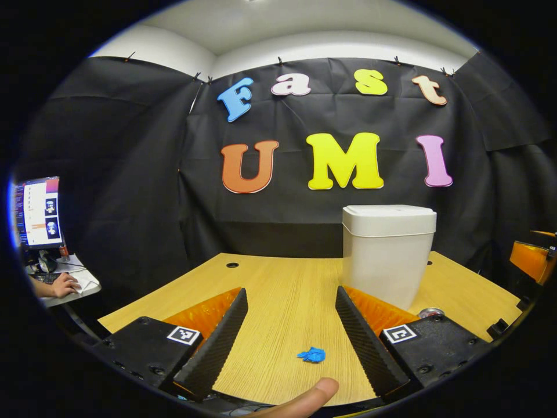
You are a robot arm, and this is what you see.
If I'm looking through this camera, how far away is the spot at pixel (147, 186)? Give it in centimetres. Leave out the unit.

72.7

Please tell me the depth of the spot at pixel (354, 202) as seen from the camera. Give it in centimetres. Leave out the unit.

74.1

In terms of depth, which comes first from the camera: the pale wood-grain desktop at pixel (285, 308) or the spot at pixel (275, 244)?

pale wood-grain desktop at pixel (285, 308)

Measure the spot at pixel (354, 202) to the pale wood-grain desktop at pixel (285, 308), straight line. Give it in centimetres. Leave out the unit.

56.2

What's the depth to the spot at pixel (401, 98)? Give it in centimetres. Leave out the unit.

66.4

The spot at pixel (326, 345) to the spot at pixel (277, 321), how far? Give it in centimetres. Leave out the unit.

12.8

What's the distance to the spot at pixel (149, 300) from the camera position? Give it in centimetres. Leave out the unit.

35.5

What distance separates the spot at pixel (326, 345) from the camera? Give it in centimetres. Leave out the unit.

23.6

